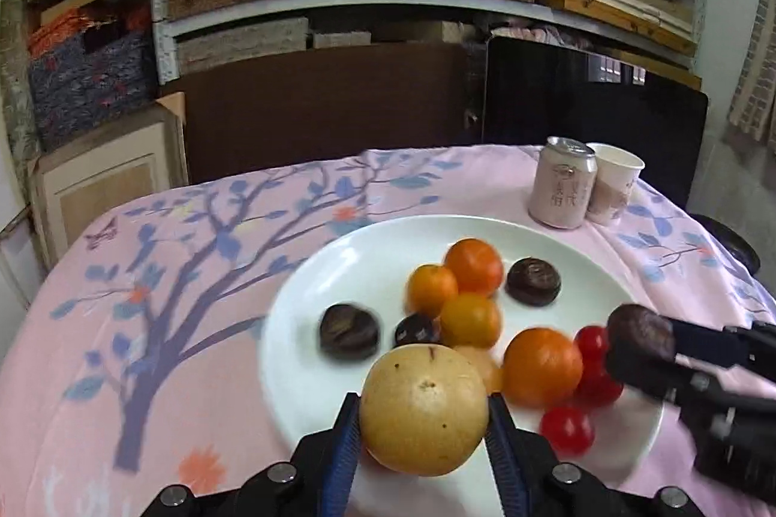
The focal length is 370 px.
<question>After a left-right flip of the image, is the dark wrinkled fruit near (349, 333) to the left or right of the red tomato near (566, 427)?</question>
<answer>Right</answer>
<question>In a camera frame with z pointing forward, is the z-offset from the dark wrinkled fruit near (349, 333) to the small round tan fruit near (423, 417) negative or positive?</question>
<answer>Negative</answer>
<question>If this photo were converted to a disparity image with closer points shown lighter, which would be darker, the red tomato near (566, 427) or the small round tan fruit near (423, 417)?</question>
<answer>The red tomato</answer>
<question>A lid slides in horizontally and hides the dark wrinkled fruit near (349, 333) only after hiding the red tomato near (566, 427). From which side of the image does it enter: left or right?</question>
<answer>Right</answer>
